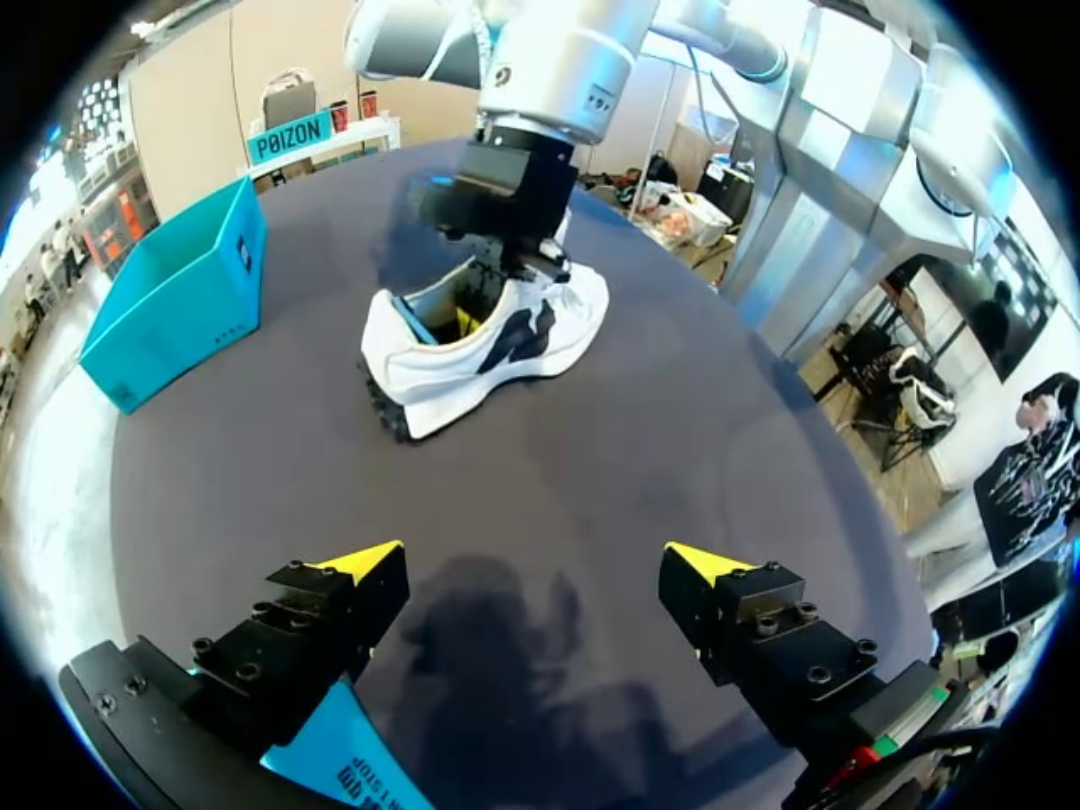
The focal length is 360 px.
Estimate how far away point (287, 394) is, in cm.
32.2
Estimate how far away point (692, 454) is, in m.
0.339
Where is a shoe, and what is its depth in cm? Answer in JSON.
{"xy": [426, 380], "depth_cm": 26.5}
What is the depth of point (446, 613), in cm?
24.0
